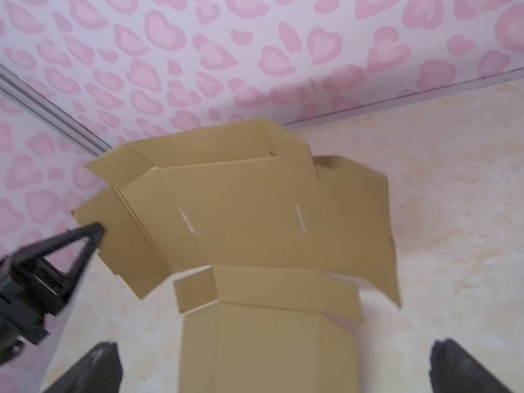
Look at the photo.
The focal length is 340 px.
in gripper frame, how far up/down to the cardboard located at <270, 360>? down 272 millimetres
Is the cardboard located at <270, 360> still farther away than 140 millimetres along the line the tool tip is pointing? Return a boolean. true
